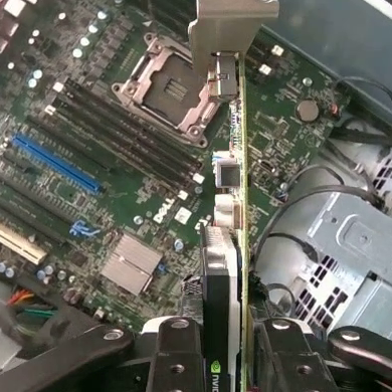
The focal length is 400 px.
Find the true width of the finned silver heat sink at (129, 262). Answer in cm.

To fit around the finned silver heat sink at (129, 262), the fingers should spread 4.2 cm.

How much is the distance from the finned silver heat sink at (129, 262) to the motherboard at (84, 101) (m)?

Measured point to point, the finned silver heat sink at (129, 262) and the motherboard at (84, 101) are 0.154 m apart.

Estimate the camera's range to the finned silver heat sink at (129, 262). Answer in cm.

Looking through the camera, the finned silver heat sink at (129, 262) is about 36.2 cm away.

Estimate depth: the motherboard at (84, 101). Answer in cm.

The distance from the camera to the motherboard at (84, 101) is 36.2 cm.

